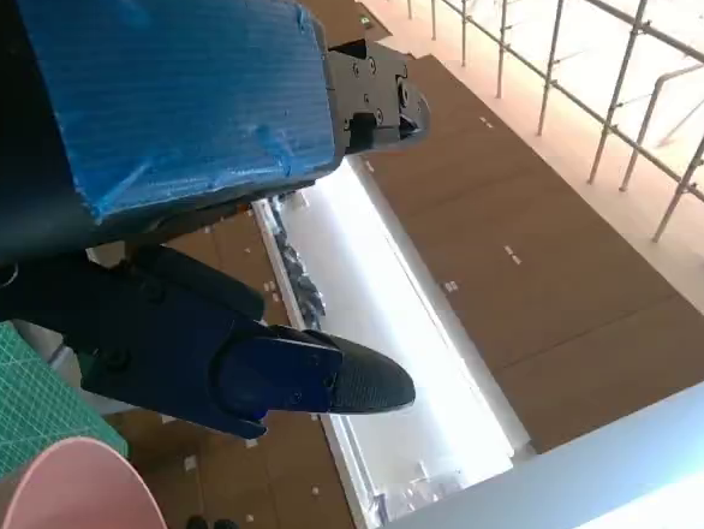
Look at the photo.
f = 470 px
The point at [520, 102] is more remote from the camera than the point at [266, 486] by 1.58 m.
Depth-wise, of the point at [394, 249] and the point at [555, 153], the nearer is the point at [394, 249].
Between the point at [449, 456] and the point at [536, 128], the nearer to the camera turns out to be the point at [449, 456].
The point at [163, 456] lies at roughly 1.94 m from the camera.
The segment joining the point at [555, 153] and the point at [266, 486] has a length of 2.60 m.
